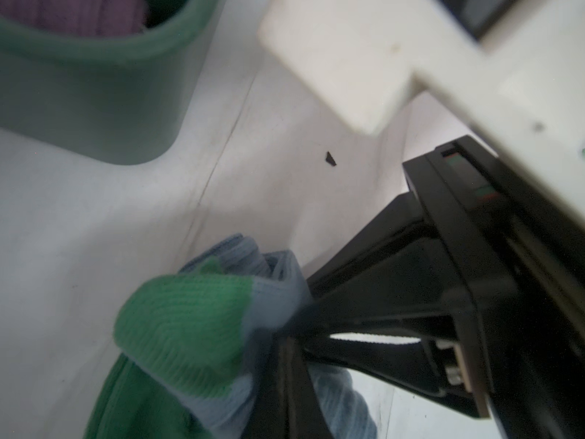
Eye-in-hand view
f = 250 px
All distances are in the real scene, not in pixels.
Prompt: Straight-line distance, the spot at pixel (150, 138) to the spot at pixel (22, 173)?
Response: ~5.8 centimetres

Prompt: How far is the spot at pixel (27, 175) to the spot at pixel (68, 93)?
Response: ~6.6 centimetres

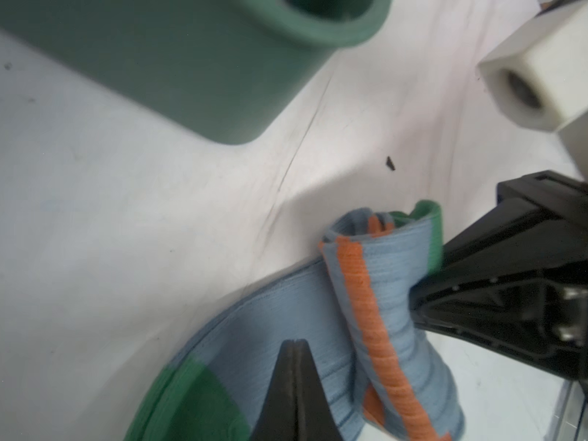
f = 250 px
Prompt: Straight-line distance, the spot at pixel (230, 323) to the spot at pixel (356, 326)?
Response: ~5.6 centimetres

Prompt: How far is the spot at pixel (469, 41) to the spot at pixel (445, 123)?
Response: ~11.7 centimetres

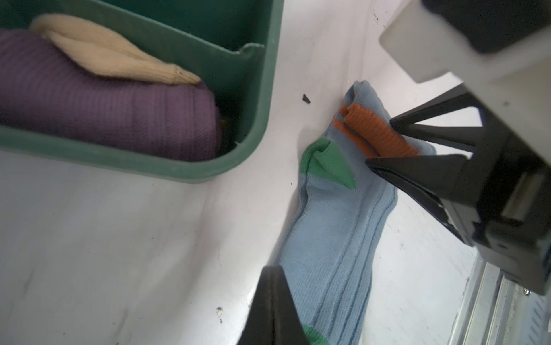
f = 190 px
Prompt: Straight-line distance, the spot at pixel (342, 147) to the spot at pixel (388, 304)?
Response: ~13.9 centimetres

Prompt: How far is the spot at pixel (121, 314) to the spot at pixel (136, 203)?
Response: ~6.1 centimetres

